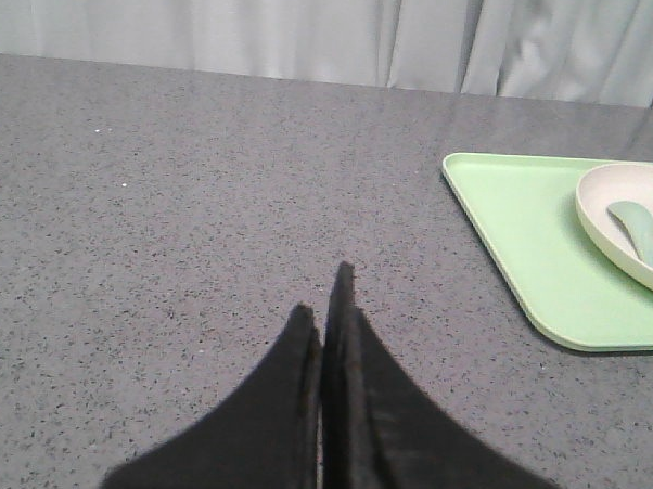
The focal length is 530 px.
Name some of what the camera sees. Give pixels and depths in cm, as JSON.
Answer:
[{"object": "tray", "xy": [527, 237], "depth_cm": 47.3}]

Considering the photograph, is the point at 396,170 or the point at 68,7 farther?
the point at 68,7

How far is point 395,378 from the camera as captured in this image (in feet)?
0.29

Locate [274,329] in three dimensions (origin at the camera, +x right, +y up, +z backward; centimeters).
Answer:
(-3.4, -5.6, -35.5)

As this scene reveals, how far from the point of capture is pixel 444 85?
2.455 ft

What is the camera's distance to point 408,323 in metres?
0.37

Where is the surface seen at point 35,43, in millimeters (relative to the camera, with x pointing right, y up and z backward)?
(-353, 243, -645)

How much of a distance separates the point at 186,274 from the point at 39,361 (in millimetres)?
106

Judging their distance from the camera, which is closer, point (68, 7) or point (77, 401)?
point (77, 401)

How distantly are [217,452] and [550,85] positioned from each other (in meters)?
0.82

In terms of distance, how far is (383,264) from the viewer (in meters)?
0.42

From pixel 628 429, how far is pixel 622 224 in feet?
0.76

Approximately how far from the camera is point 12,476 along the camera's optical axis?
10.30 inches

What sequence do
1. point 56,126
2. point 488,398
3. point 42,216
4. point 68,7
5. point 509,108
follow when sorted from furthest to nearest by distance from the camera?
1. point 509,108
2. point 68,7
3. point 56,126
4. point 42,216
5. point 488,398

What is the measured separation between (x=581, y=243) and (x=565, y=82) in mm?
395

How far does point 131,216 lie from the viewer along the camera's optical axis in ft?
1.42

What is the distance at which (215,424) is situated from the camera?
7.3cm

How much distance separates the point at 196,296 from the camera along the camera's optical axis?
370 mm
